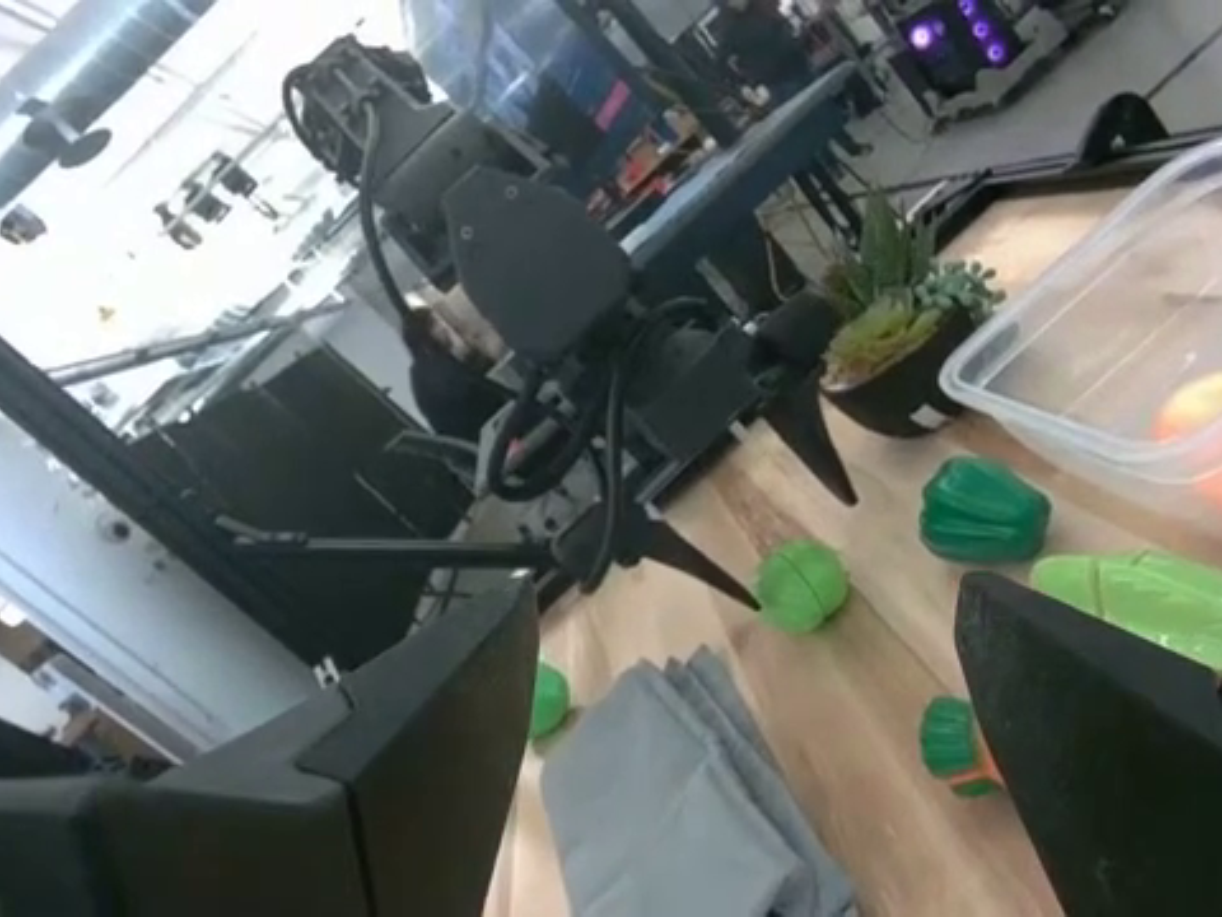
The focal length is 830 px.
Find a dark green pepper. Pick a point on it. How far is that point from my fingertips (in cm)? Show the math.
Where the fingertips would meet: pixel (751, 602), depth ≈ 10.9 cm
Dark green pepper: pixel (986, 513), depth ≈ 35.5 cm
Ahead = object depth - fingertip depth = 35.5 - 10.9 = 24.6 cm
Right of the fingertips ≈ 12.5 cm
Down from the fingertips ≈ 0.4 cm
Total distance = √(ahead² + right² + down²) = √(24.6² + 12.5² + 0.4²) = 27.6 cm
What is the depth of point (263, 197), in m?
3.964
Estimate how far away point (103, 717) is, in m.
3.480
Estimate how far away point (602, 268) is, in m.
0.317
